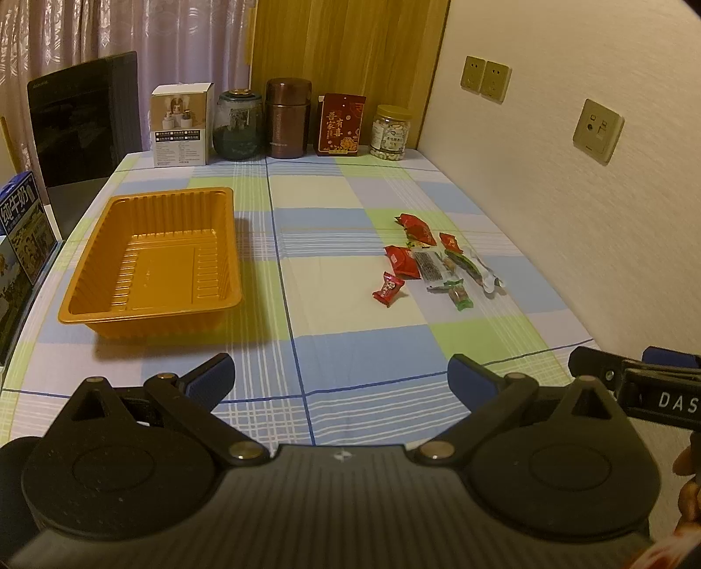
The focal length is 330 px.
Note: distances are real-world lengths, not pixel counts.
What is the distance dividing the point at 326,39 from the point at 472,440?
2.910 feet

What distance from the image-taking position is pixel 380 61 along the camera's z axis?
0.746 meters

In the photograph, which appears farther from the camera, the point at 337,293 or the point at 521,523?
the point at 337,293

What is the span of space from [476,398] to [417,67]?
0.937 m

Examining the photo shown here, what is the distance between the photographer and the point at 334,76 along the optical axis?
751mm

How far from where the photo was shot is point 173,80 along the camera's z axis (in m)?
1.272

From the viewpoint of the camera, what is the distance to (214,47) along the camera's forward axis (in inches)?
46.91

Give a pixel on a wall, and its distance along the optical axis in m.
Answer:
(570, 197), 0.462 m

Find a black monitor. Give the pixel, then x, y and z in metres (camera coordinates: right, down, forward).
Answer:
(83, 118), at (-0.752, -0.460, 0.648)

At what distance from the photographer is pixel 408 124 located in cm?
80.1

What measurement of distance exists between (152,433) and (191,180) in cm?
68.3

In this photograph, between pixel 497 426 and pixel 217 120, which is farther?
pixel 217 120

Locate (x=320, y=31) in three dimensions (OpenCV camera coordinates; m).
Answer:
(-0.052, -0.617, 0.656)

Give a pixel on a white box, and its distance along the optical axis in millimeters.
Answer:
[182,125], 615 millimeters

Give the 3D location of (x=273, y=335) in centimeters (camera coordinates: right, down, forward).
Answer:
(-7.9, 7.0, 37.4)

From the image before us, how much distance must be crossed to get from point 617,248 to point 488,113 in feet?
1.408

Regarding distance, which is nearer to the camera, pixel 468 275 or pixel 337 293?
pixel 337 293

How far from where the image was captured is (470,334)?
0.410 m

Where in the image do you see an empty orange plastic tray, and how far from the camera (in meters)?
(154, 258), 0.437 meters

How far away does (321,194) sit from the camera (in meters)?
0.651

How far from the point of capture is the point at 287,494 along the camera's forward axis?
48 mm
